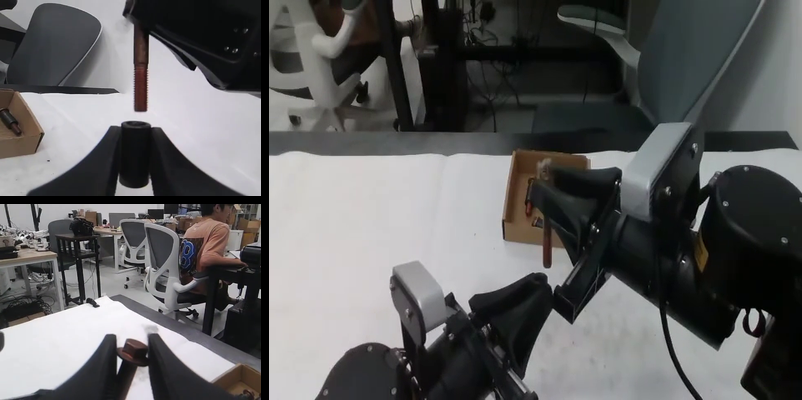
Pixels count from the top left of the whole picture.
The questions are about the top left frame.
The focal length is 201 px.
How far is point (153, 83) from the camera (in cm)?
79.0
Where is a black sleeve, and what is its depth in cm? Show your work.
Pixel: (135, 155)
Edges: (134, 187), (136, 121)
Span in the image = sqrt((136 - 134)^2 + (187 - 121)^2) = 66 px
Physical span: about 3.5 cm
Distance = focal length * physical span / span in the image = 201 * 3.5 / 66 = 10.7 cm
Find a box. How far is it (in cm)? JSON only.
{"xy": [22, 145], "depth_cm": 31.0}
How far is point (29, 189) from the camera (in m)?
0.264
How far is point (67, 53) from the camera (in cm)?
89.5
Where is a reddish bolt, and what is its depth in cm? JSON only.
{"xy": [141, 77], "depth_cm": 11.8}
